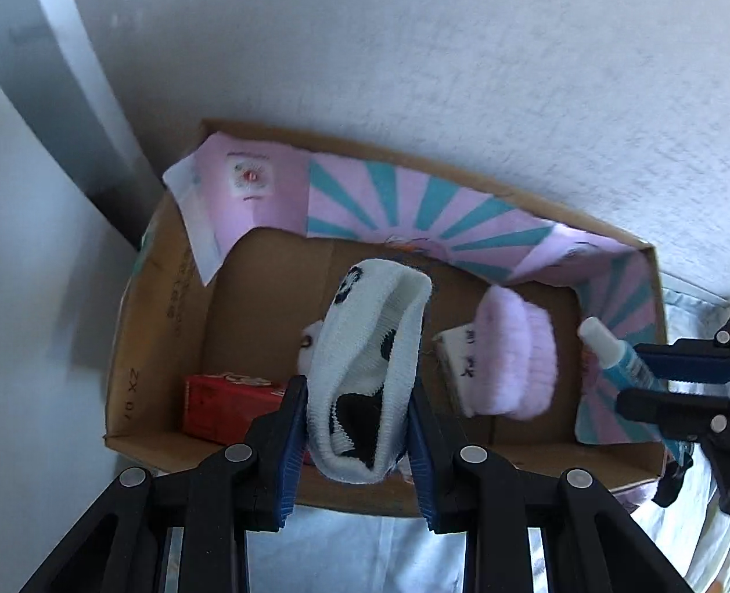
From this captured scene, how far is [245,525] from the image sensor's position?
64mm

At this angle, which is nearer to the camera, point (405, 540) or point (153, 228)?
point (153, 228)

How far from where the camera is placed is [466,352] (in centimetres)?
23.5

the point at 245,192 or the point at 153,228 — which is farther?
the point at 245,192

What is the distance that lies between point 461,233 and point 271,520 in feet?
0.694

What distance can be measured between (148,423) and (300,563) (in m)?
0.144

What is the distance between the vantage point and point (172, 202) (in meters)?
0.161

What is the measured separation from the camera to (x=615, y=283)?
0.238 meters

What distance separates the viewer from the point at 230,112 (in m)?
0.182

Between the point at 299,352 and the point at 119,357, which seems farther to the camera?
the point at 299,352

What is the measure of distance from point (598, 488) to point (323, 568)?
0.218 m

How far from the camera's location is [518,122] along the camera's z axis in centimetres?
16.9

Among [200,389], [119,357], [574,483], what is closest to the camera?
[574,483]

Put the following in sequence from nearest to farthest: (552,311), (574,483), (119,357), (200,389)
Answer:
(574,483), (119,357), (200,389), (552,311)

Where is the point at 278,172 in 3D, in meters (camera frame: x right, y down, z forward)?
(-0.051, -0.074, 0.199)

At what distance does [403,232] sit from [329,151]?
8.5 cm

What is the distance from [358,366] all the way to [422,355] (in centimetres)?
14.9

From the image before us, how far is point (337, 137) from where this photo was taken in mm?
183

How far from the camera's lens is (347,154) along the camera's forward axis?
185mm

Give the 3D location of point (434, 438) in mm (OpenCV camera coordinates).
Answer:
(18, 36, 85)

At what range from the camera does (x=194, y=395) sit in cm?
18.4

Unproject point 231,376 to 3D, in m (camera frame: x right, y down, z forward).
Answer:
(-0.086, 0.051, 0.215)

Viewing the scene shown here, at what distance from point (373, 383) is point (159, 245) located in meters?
0.127
